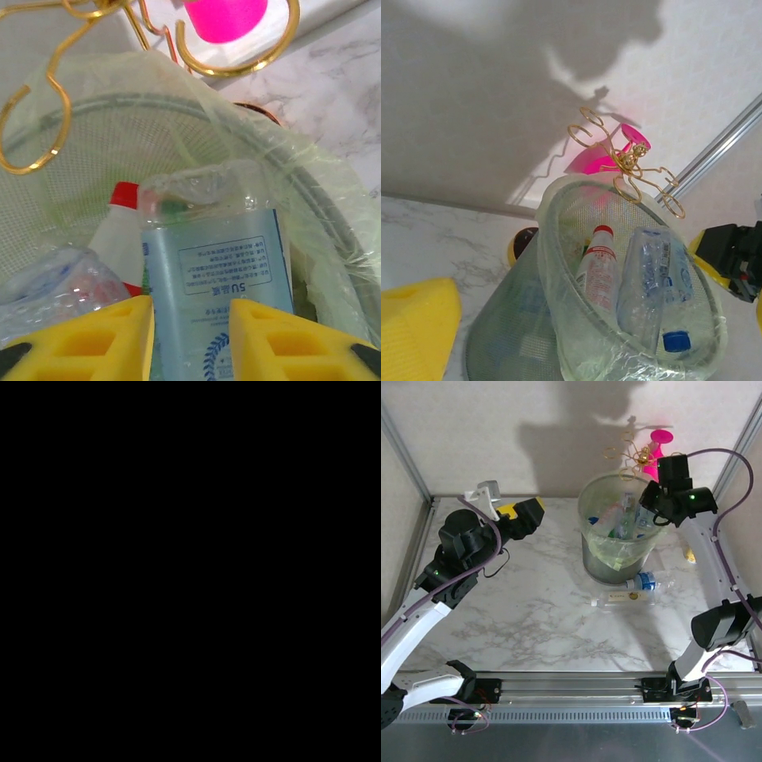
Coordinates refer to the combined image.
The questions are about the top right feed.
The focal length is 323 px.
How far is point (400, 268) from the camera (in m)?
0.49
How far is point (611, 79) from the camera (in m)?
0.58
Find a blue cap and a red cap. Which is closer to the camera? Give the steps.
Blue cap: pixel (676, 339), depth ≈ 37.4 cm
Red cap: pixel (603, 228), depth ≈ 47.2 cm
Comparison: 37.4 < 47.2
Closer: blue cap
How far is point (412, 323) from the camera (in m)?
0.07
